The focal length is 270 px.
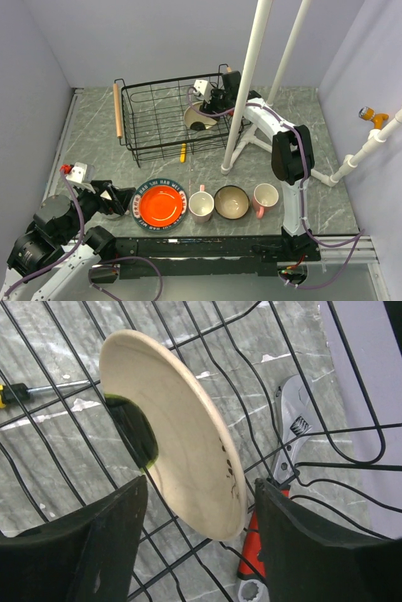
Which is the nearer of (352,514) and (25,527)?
(25,527)

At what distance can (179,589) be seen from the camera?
268 mm

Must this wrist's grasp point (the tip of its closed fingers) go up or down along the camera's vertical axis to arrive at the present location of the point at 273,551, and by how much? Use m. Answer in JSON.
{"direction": "down", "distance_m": 0.021}

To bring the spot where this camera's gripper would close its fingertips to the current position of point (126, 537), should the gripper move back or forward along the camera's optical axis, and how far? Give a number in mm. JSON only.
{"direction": "back", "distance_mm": 32}

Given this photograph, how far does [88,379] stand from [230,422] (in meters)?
0.14

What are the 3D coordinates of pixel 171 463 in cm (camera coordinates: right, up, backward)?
(-2.4, -0.9, -22.4)

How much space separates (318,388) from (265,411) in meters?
0.08

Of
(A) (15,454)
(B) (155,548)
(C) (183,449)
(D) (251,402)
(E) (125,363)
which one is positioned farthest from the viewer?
(D) (251,402)

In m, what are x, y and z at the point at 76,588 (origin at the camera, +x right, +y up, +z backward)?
(-0.034, -0.038, -0.076)

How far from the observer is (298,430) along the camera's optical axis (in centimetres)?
29.6

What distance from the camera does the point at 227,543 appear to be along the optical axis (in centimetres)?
28.4

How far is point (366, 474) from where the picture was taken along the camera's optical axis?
33.8 centimetres

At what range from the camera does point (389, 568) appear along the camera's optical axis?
0.04 m

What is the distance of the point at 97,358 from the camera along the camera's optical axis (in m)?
0.24

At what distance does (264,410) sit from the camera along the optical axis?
29.5cm

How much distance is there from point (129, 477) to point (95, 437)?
1.84 inches

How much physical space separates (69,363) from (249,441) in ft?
0.60

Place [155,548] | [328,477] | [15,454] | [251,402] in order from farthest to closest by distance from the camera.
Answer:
1. [328,477]
2. [251,402]
3. [155,548]
4. [15,454]

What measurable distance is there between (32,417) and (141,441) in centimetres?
8.9

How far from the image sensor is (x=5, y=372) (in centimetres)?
22.0

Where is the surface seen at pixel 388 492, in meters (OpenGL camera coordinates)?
(0.229, -0.051, -0.323)

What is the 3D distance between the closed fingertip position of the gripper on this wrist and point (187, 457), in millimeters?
50

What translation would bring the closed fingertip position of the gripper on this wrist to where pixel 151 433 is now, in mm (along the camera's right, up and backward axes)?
(-39, 33, -75)

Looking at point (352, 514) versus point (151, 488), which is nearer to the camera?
point (151, 488)

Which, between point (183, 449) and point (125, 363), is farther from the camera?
point (183, 449)

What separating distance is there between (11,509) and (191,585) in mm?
175

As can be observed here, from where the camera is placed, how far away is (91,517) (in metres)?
0.09
